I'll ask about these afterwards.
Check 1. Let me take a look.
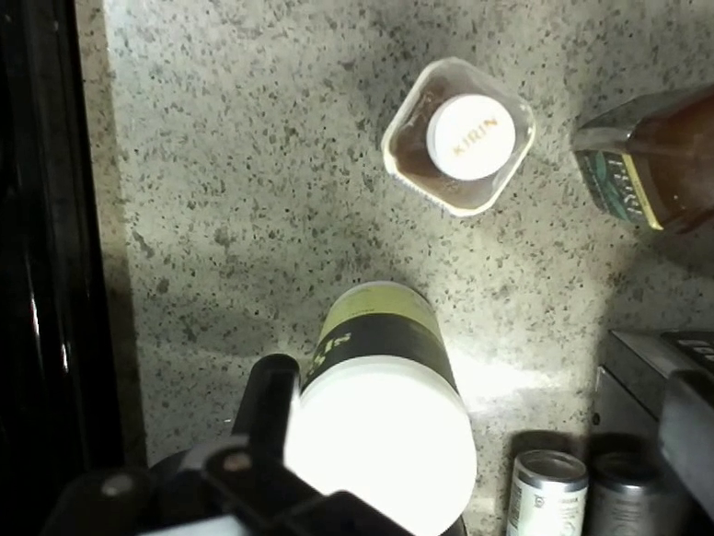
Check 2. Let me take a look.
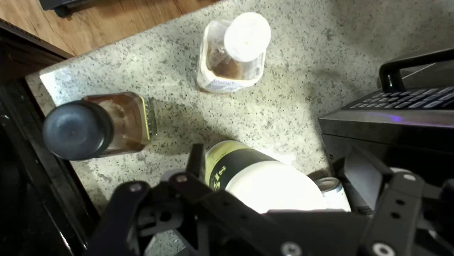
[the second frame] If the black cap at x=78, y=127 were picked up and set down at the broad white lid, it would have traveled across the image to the right.
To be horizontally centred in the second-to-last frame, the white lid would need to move left.
